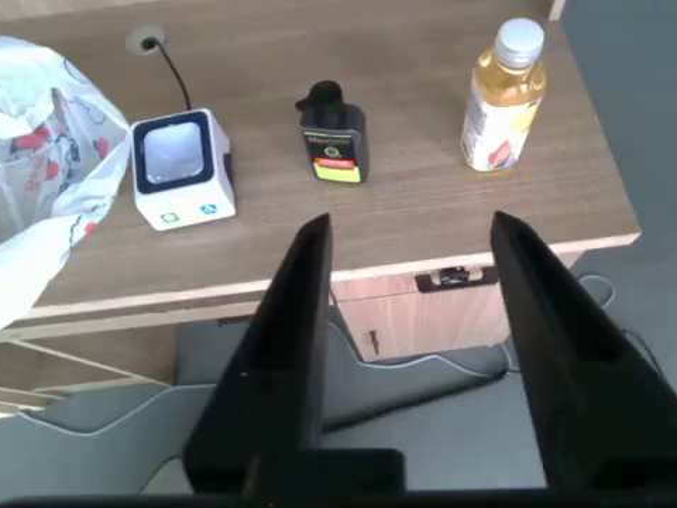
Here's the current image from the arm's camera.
What's the distance to the small black bottle from the camera position? Not visible? Then just say "n/a".
It's about 46.2 cm away.
Locate a yellow drink bottle and estimate the distance from the camera (cm). Not visible? Then just say "n/a".
(502, 96), 41.6 cm
Measure the open white shopping bag at (0, 155) to pixel (452, 339), straight line. Not visible? Then just say "n/a".
approx 77.7 cm
Find the white barcode scanner and give the pixel. Not visible? Then just say "n/a".
(181, 168)
